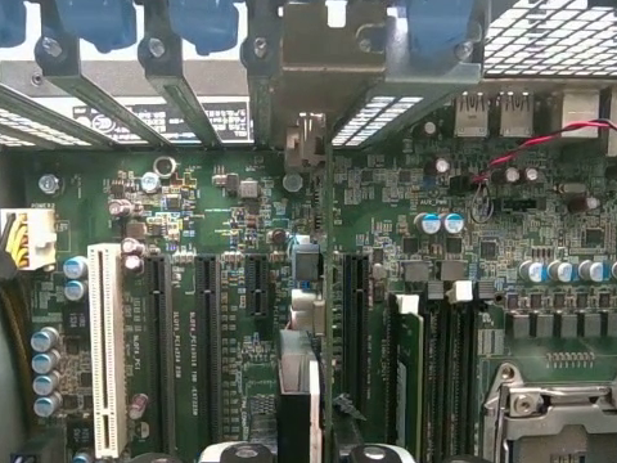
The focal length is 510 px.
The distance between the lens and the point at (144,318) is 20.6 centimeters.
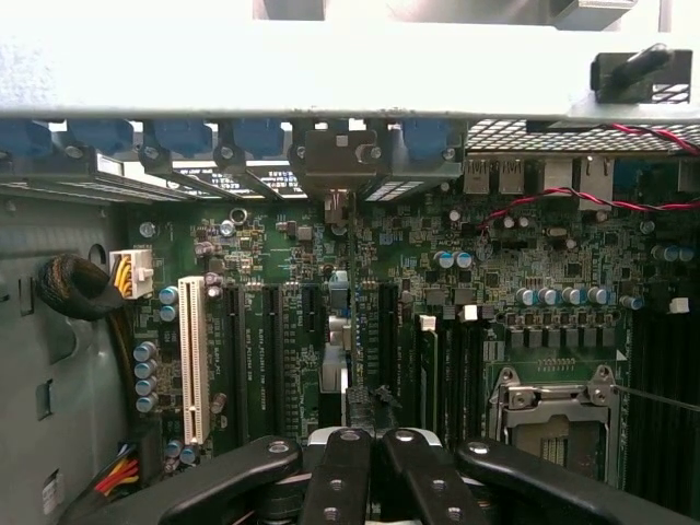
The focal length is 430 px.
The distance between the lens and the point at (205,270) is 22.7 centimeters.
